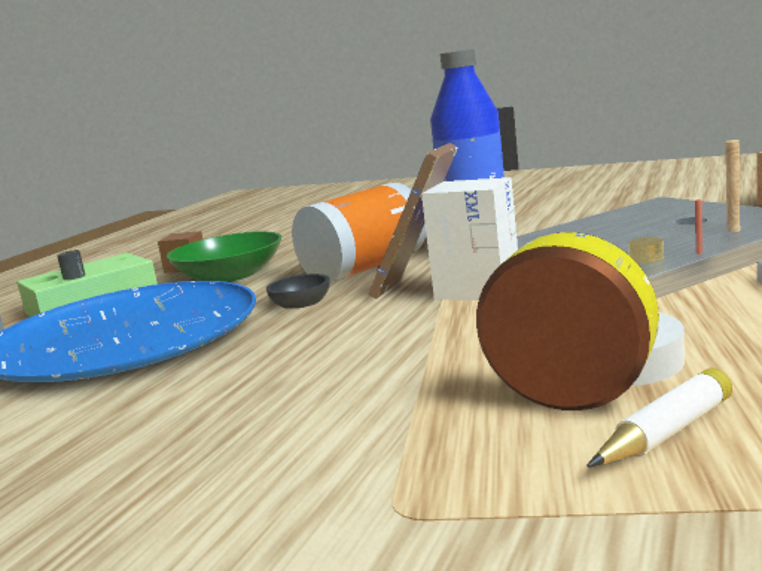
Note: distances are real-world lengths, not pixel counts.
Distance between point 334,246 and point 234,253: 18 cm
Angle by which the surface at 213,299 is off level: 15°
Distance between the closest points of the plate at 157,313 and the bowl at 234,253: 2 cm
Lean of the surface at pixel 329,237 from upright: 1°
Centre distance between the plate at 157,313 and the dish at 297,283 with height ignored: 14 cm
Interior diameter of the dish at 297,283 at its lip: 5 cm
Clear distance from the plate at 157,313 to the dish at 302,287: 1 cm
